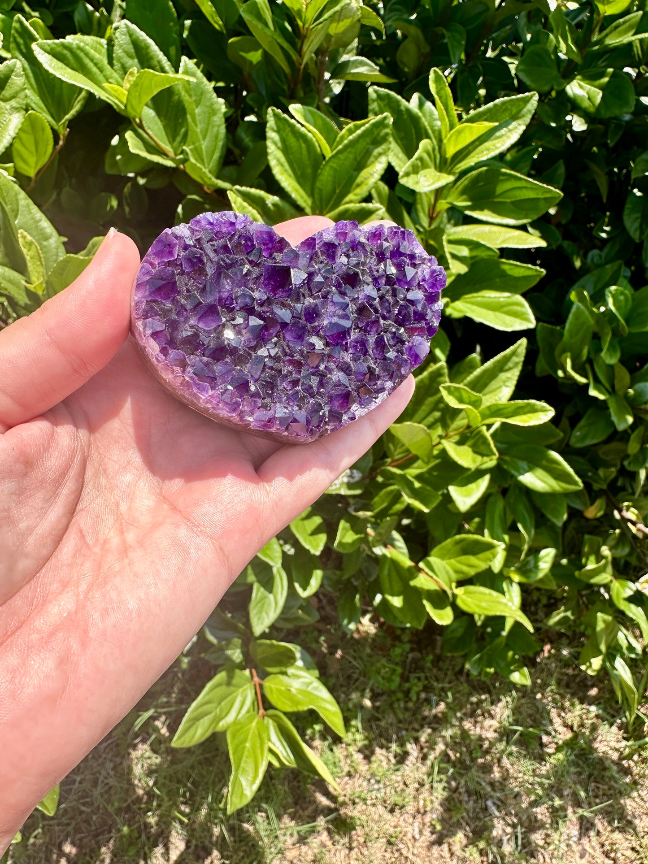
Question: Before I do anything, I need to know how wide the glossy leaf seen at <502, 196> is. Answer in a sentence.
Answer: The glossy leaf seen at <502, 196> measures 1.1 in across.

Question: what is distance between the glossy leaf seen at <502, 196> and the green leaf seen at <164, 101>
Answer in a sentence.
Answer: The direct distance between the glossy leaf seen at <502, 196> and the green leaf seen at <164, 101> works out to 6.9 in.

